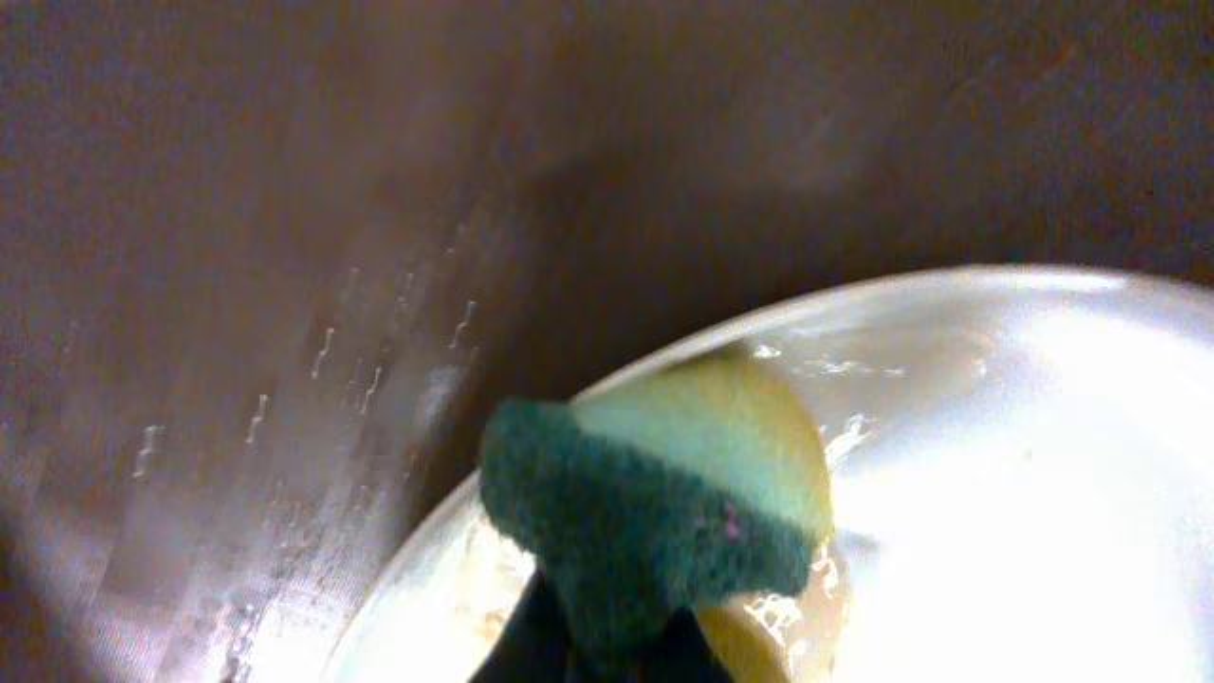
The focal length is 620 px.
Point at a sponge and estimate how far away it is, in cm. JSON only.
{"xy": [655, 482], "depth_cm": 7.2}
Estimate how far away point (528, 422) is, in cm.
7.4
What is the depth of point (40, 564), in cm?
9.4
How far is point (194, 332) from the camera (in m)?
0.09
